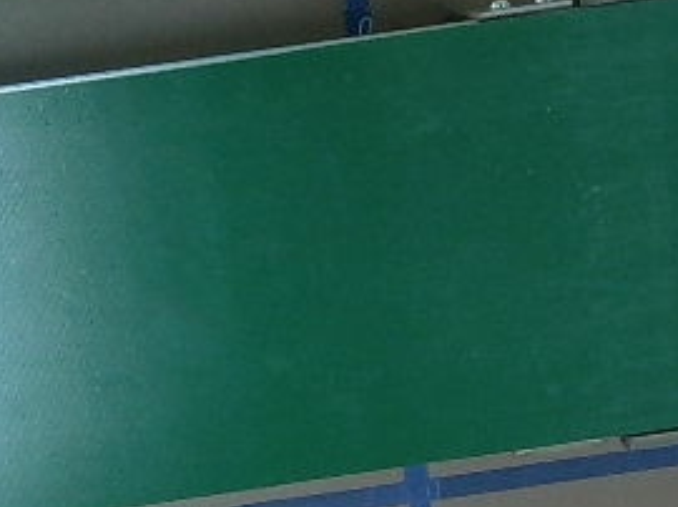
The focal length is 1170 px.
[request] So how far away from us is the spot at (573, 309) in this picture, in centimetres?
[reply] 39.4 cm
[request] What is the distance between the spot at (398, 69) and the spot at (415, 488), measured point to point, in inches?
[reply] 7.6 in
